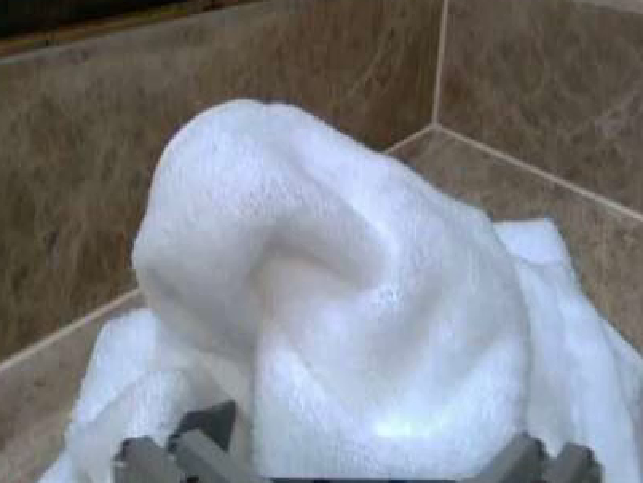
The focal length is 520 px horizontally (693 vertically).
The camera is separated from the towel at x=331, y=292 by 0.168 m.
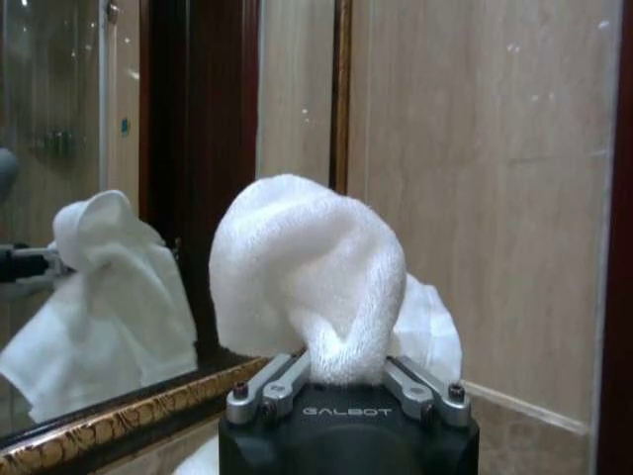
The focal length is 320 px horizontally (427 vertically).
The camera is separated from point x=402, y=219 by 0.641 m.
